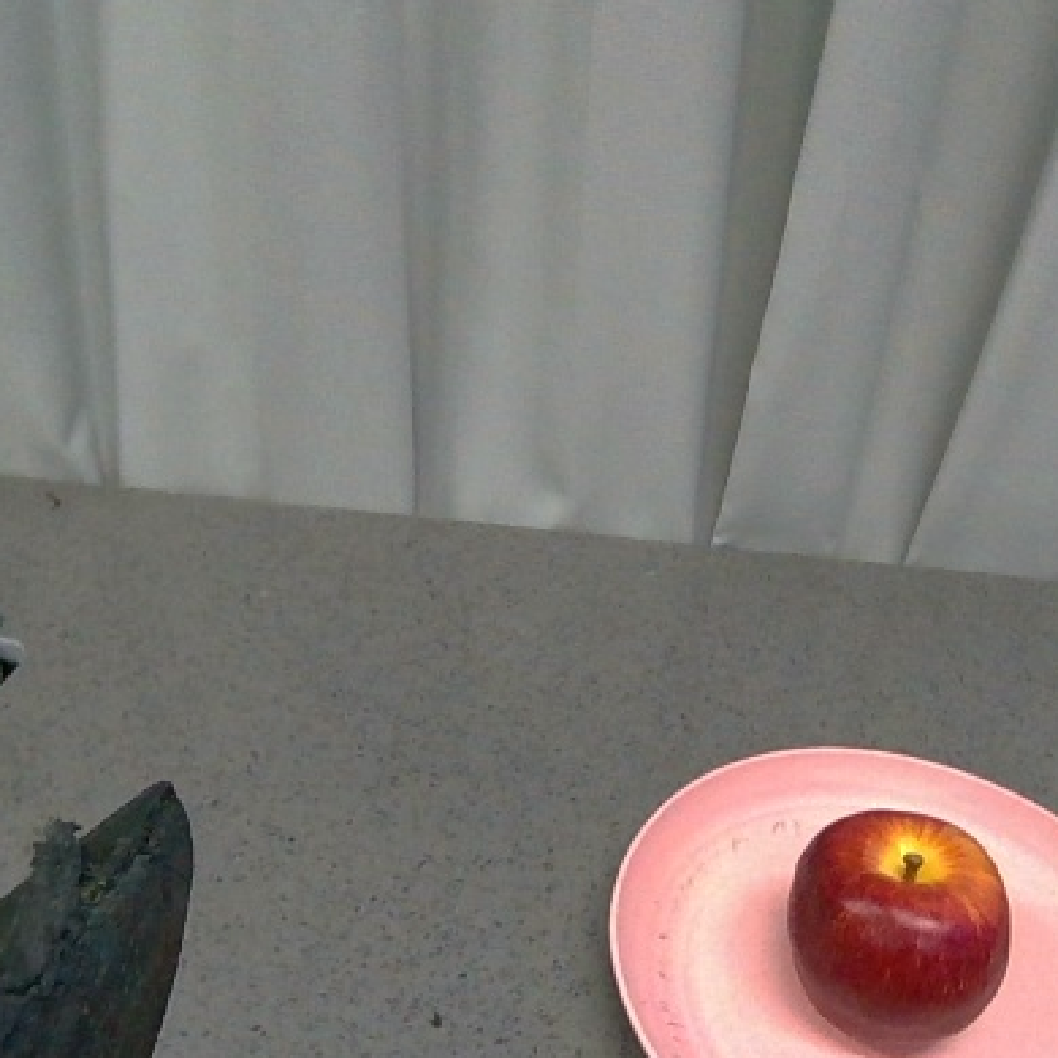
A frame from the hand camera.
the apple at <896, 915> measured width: 0.07 m
